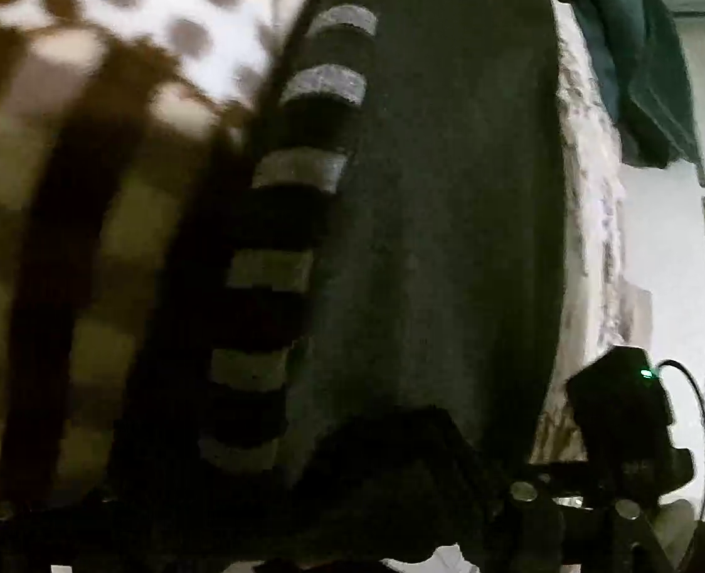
(1) What is the depth value of the point at (614, 120)?
Solution: about 88.3 cm
(2) is the point at (621, 158) more distant from the lens than the point at (592, 118)
Answer yes or no.
Solution: yes
(3) Can you tell how far the point at (591, 123) is from the camera?
Solution: about 63.9 cm
(4) How far does the point at (608, 117) lie from the point of view of this shot?
Solution: about 83.9 cm
